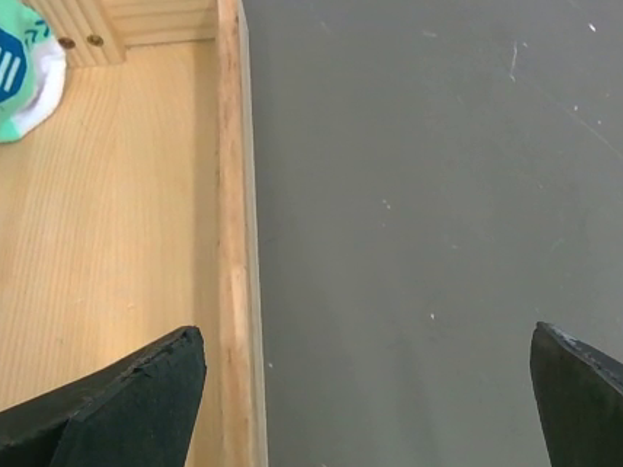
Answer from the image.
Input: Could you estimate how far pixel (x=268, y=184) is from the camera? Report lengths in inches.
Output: Estimated at 16.1 in.
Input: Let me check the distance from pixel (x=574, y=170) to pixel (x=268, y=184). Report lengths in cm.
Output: That's roughly 21.9 cm.
